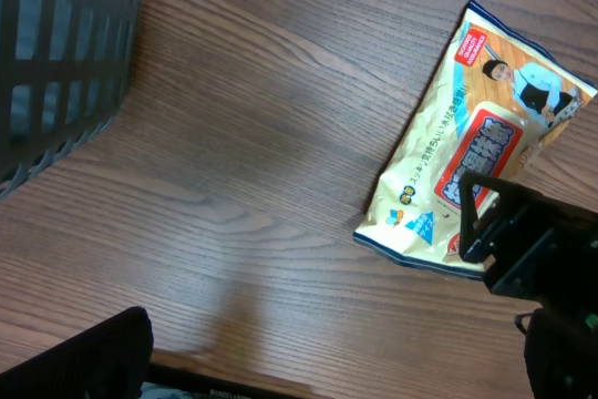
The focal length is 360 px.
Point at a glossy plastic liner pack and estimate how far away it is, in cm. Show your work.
Pixel: (503, 100)
Opposite edges: (418, 267), (535, 43)
Size in pixels = sqrt((535 - 418)^2 + (267 - 43)^2) = 253 px
Actual size ≈ 22.7 cm
Distance from the camera = focal length * actual size / size in pixels = 360 * 22.7 / 253 = 32.3 cm
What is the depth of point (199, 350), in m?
0.387
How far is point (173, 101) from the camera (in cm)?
30.2
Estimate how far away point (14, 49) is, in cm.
13.1
